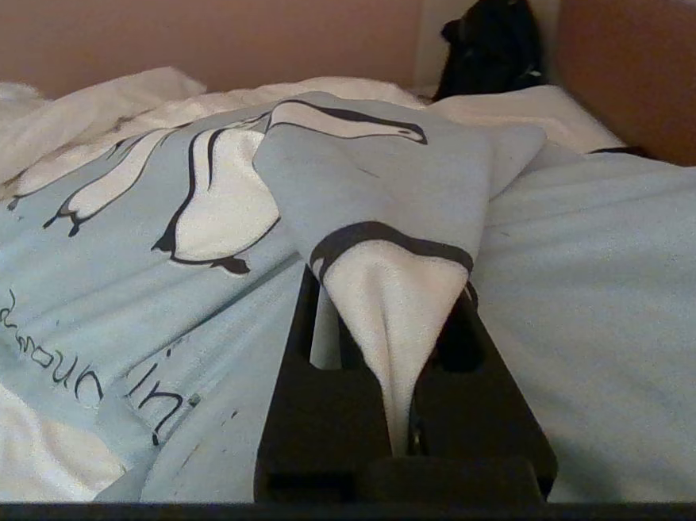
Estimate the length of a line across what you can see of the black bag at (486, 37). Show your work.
Physical span ≈ 30.0 cm
Endpoints: (447, 42), (537, 31)
Span in the image = √((537 − 447)² + (42 − 31)²) = 91 px
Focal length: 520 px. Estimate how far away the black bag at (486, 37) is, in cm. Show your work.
Distance = focal length × physical span ÷ span in the image = 520 × 30.0 ÷ 91 = 171.4 cm
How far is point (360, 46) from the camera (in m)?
2.124
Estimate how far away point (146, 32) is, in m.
2.063
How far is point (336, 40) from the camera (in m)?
2.108
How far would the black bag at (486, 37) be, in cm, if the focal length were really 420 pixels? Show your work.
Distance = focal length × physical span ÷ span in the image = 420 × 30.0 ÷ 91 = 138.5 cm
